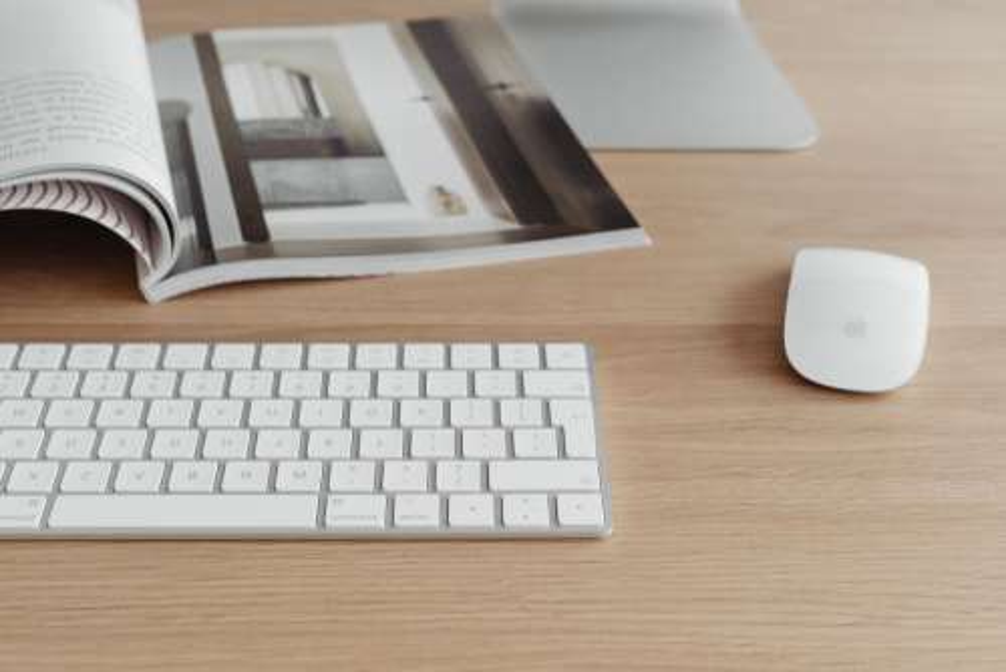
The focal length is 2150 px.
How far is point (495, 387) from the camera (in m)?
0.83
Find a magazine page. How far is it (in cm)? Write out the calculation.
Pixel: (371, 155)
Endpoints: (165, 139), (604, 180)
Size in pixels = sqrt((604 - 165)^2 + (180 - 139)^2) = 441 px
Real size: about 20.5 cm
Distance from the camera = focal length * real size / size in pixels = 2150 * 20.5 / 441 = 99.9 cm
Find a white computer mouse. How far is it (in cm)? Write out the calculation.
Pixel: (856, 318)
Endpoints: (793, 272), (920, 365)
Size in pixels = sqrt((920 - 793)^2 + (365 - 272)^2) = 157 px
Real size: about 6.2 cm
Distance from the camera = focal length * real size / size in pixels = 2150 * 6.2 / 157 = 84.9 cm
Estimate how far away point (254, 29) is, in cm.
113.8
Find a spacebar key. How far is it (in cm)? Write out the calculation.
Pixel: (184, 512)
Endpoints: (49, 516), (316, 512)
Size in pixels = sqrt((316 - 49)^2 + (516 - 512)^2) = 267 px
Real size: about 9.6 cm
Distance from the camera = focal length * real size / size in pixels = 2150 * 9.6 / 267 = 77.3 cm
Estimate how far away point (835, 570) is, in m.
0.76
